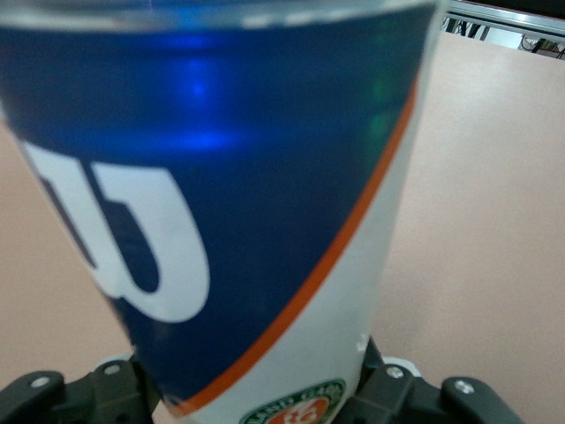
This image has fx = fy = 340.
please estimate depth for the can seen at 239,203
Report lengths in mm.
~80 mm

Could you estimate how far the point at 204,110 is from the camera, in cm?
~7.7 cm

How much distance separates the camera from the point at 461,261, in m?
~0.297 m

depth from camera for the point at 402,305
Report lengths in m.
~0.258 m

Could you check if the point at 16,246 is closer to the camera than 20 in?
yes

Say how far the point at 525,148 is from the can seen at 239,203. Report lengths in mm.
~526 mm

